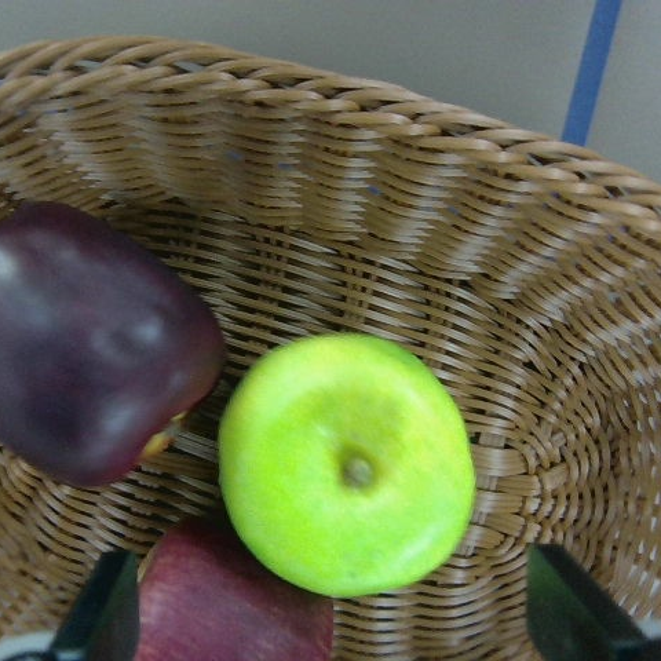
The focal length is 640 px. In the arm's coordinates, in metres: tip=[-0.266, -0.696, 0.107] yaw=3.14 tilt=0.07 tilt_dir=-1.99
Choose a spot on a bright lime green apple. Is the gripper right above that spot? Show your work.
Bright lime green apple: pixel (347, 463)
Going straight down, the gripper lands at: (305, 464)
Error right in the image: about 0.010 m
Error up in the image: about 0.016 m
Image right, in the arm's axes = (cos(yaw), sin(yaw)) = (cos(3.14), sin(3.14)) = (-1.000, 0.002)
Image up, in the arm's axes = (-sin(yaw), cos(yaw)) = (-0.002, -1.000)
Move = error right * image right + error up * image up = 0.010 * (-1.000, 0.002) + 0.016 * (-0.002, -1.000) = (-0.010, -0.016) m
New position = tip + move = (-0.266, -0.696) + (-0.010, -0.016) = (-0.276, -0.712) m
Distance to move = sqrt((-0.010)^2 + (-0.016)^2) = 0.019 m
Lined up (within 0.02 m)? 0.019 < 0.02, so yes
